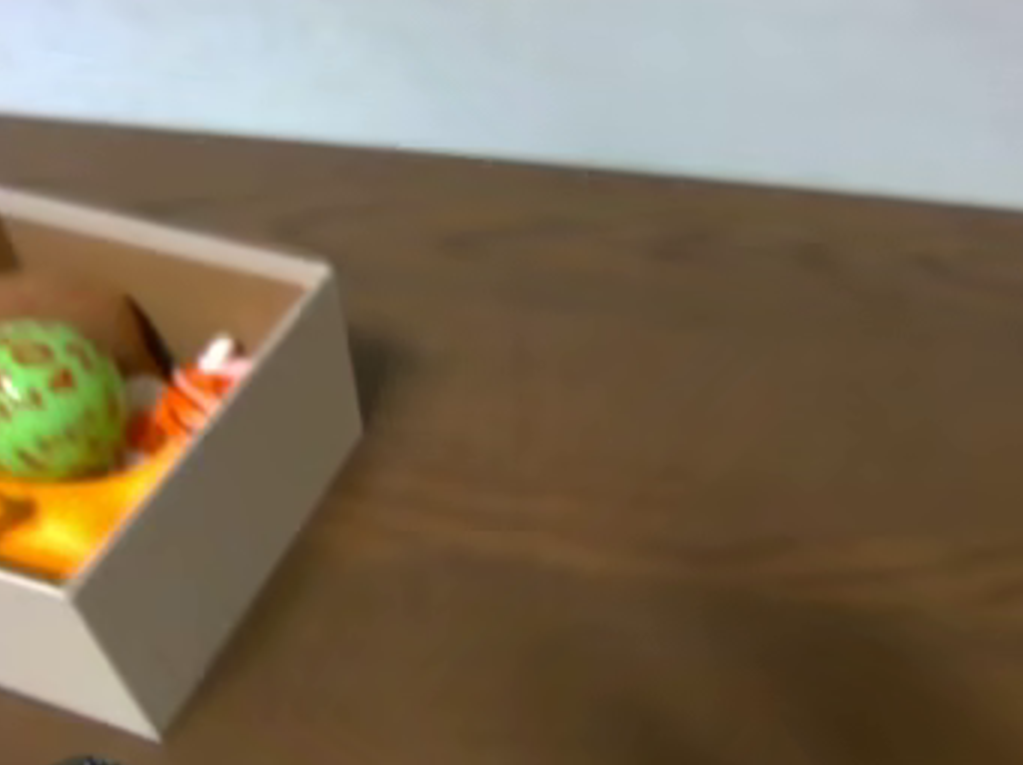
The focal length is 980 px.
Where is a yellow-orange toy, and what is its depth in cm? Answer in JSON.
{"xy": [25, 523], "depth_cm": 37.0}
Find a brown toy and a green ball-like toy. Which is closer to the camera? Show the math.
Brown toy: at (25, 295), depth ~ 42.5 cm
Green ball-like toy: at (31, 400), depth ~ 36.7 cm
Compare the depths: 36.7 < 42.5
Closer to the camera: green ball-like toy
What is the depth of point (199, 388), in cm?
40.0
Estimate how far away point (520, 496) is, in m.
0.47
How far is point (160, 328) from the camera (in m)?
0.47
